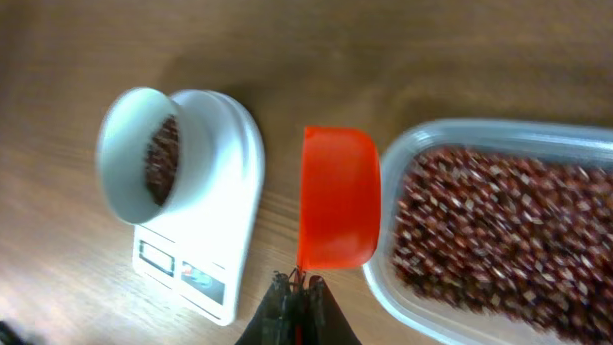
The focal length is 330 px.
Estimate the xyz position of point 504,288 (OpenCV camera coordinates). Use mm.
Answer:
(112, 66, 183)

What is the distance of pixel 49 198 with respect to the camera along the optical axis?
0.531m

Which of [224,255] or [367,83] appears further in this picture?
[224,255]

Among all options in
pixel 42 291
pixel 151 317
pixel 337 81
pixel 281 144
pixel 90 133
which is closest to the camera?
pixel 337 81

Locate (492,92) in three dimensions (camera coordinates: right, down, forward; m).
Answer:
(0.132, -0.057, 0.229)

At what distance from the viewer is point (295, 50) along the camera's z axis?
0.312 metres

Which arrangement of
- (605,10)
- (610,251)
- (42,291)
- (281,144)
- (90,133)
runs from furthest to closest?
(42,291) > (90,133) > (281,144) > (605,10) > (610,251)

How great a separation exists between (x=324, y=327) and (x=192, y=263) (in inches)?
11.88

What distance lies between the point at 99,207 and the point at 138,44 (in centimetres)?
23.4

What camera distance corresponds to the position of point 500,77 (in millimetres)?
227

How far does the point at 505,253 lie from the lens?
18.5cm

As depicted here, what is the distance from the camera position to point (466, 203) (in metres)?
0.191

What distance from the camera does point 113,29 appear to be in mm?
468

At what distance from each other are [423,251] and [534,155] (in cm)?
8.0

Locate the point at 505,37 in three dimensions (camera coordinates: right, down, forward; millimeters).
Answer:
(140, -95, 228)

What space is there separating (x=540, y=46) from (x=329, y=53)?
0.158 m

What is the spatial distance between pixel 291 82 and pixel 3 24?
2.450 feet

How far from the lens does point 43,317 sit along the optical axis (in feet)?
1.700

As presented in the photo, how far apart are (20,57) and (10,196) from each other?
269 millimetres

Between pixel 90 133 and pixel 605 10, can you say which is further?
pixel 90 133

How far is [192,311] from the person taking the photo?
35.7 cm

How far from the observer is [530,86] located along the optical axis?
21.9 cm

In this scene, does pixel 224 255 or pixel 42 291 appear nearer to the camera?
pixel 224 255
